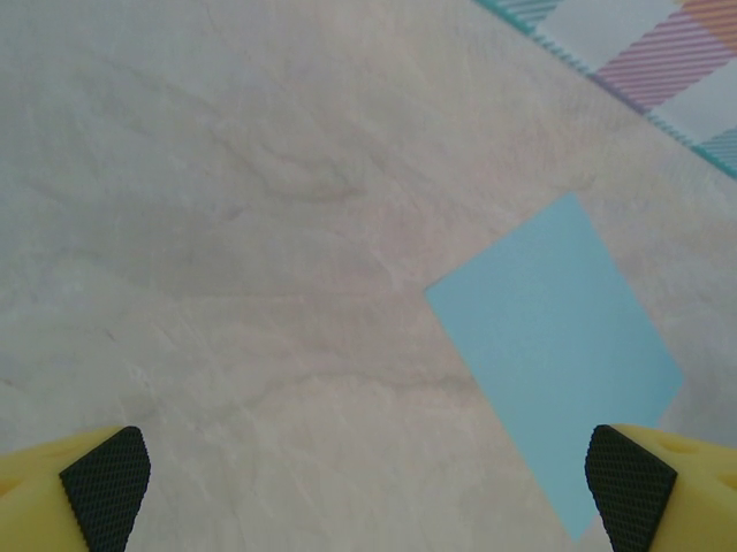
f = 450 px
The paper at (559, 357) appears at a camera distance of 32.7 cm.
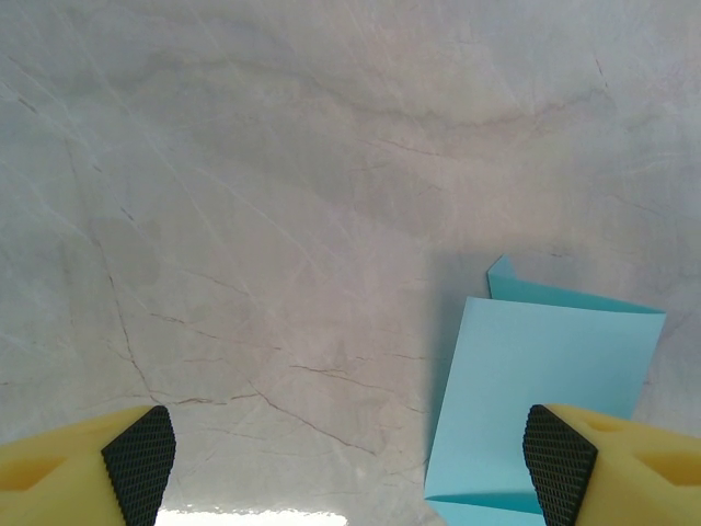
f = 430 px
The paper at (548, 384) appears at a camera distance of 19.9 cm.
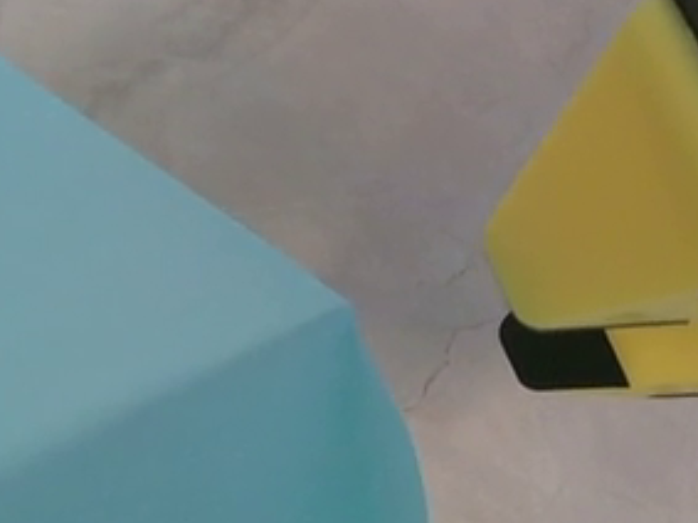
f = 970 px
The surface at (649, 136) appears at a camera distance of 10.7 cm.
